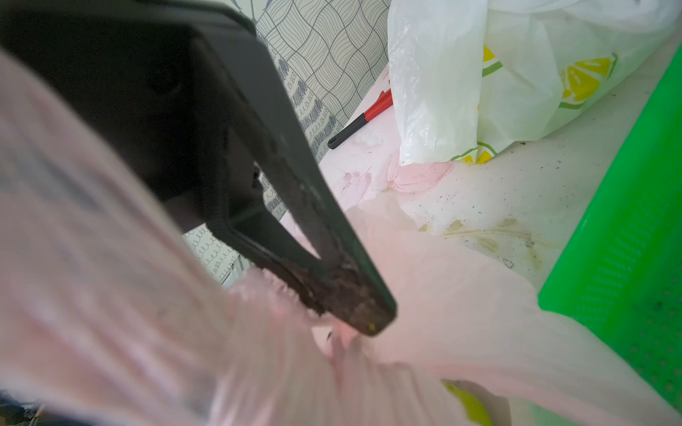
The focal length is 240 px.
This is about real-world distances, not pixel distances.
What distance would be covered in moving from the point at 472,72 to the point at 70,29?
0.894ft

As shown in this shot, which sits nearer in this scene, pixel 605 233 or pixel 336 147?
pixel 605 233

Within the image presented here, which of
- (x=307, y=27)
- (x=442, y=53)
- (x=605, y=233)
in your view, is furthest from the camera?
(x=307, y=27)

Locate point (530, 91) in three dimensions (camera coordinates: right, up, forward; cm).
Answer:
(18.6, 10.5, 23.0)

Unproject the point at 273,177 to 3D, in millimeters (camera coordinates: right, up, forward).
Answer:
(-16, 7, 61)

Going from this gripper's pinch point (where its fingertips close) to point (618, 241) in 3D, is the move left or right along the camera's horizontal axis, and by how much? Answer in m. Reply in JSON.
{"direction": "right", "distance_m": 0.189}

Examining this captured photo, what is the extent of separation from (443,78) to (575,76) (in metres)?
0.115

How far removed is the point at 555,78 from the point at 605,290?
0.173 metres

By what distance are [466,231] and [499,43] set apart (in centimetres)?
18.8

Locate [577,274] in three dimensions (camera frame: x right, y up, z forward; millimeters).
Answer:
(157, -41, 156)

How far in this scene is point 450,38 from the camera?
0.719ft

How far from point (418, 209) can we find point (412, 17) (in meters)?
0.221

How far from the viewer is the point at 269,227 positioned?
9.1cm

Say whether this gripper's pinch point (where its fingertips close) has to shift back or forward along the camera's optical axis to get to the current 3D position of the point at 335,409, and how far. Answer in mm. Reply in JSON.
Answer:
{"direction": "back", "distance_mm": 35}

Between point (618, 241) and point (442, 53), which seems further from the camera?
point (442, 53)

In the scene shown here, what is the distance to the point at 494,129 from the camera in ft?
0.876

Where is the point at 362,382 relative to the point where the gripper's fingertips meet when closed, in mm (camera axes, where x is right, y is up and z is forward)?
(6, 4, -27)

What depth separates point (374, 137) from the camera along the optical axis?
48.9 cm

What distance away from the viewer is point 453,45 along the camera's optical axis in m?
0.220

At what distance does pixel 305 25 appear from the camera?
0.501m

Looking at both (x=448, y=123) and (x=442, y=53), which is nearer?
(x=442, y=53)

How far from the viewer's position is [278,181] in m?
0.061

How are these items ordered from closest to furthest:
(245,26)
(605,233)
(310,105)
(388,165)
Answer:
1. (245,26)
2. (605,233)
3. (388,165)
4. (310,105)

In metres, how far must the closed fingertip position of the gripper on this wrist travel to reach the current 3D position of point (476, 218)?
0.271

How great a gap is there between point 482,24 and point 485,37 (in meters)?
0.017

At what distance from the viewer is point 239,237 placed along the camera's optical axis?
0.284ft

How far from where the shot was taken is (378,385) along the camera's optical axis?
6.2cm
